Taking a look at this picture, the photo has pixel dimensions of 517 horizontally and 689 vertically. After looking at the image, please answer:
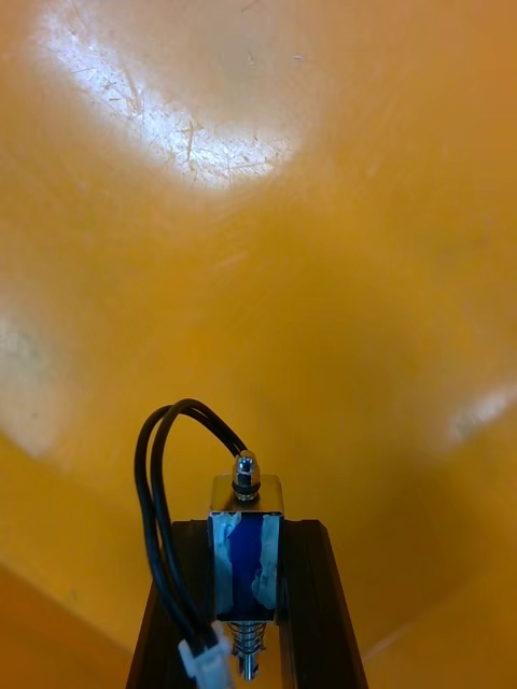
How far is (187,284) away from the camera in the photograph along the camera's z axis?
13.6 cm

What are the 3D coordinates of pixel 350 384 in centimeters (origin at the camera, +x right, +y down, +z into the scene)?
(3.5, 1.7, 14.4)

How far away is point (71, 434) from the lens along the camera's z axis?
15.2 centimetres

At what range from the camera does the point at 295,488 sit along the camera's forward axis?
15.5cm

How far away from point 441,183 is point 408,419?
78mm

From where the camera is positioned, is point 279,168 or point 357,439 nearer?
point 279,168

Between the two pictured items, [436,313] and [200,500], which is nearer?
[436,313]

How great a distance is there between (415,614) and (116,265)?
178 mm

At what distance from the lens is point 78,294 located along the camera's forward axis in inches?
5.42

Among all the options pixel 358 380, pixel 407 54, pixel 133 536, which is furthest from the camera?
pixel 133 536

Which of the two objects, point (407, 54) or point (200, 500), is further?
point (200, 500)

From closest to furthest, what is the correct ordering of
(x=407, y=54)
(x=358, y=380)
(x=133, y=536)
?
(x=407, y=54) < (x=358, y=380) < (x=133, y=536)

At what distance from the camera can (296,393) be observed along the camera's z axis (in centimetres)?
14.5

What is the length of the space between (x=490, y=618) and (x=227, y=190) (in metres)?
0.191

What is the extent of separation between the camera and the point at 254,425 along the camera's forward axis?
14.9cm

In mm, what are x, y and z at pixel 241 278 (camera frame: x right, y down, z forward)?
(-2, -18, 135)

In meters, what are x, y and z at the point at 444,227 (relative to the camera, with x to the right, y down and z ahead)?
(0.060, -0.033, 0.129)

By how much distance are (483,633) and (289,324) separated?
0.151 meters

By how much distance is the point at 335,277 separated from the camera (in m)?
0.134

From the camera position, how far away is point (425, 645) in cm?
17.2

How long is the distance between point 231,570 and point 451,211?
117 mm

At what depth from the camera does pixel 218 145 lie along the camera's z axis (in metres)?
0.124
